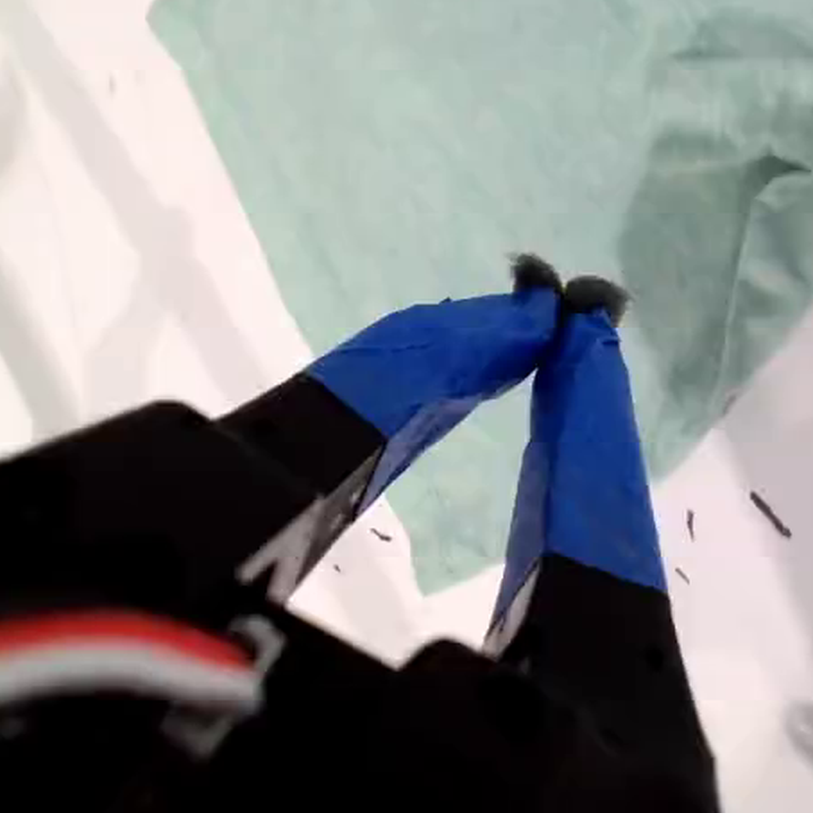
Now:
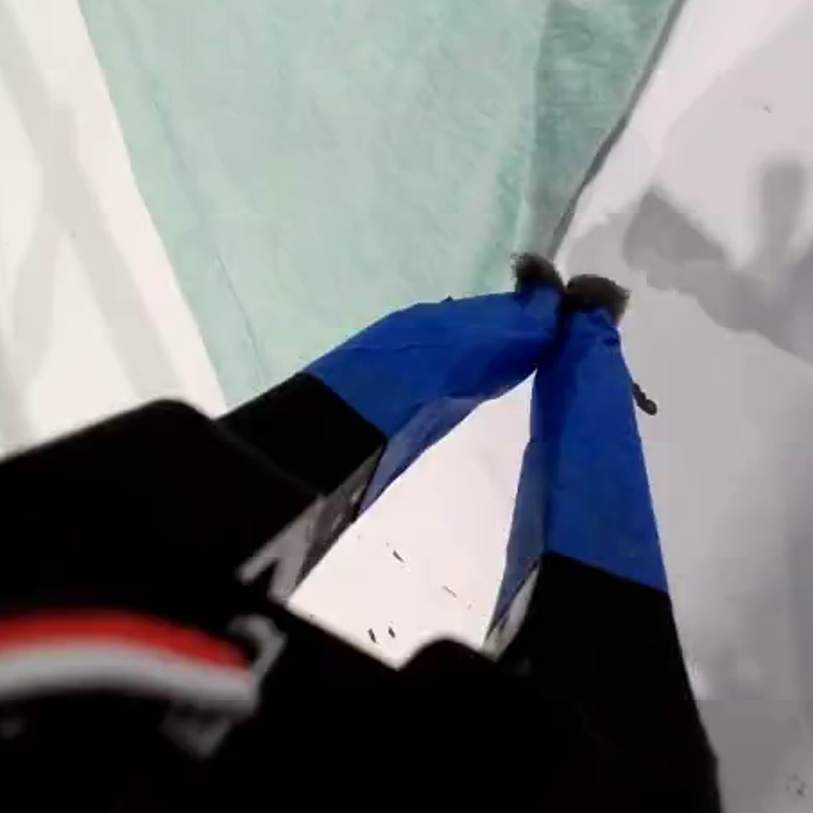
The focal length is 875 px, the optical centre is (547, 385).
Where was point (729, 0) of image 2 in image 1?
out of view
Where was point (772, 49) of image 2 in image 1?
out of view
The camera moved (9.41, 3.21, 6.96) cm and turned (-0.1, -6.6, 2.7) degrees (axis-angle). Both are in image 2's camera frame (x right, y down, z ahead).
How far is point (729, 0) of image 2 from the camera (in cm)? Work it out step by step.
In image 1: out of view, so can't triangulate
Depth by eye: about 17.7 cm
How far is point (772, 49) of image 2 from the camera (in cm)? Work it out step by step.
In image 1: out of view, so can't triangulate
Depth by eye: about 17.3 cm
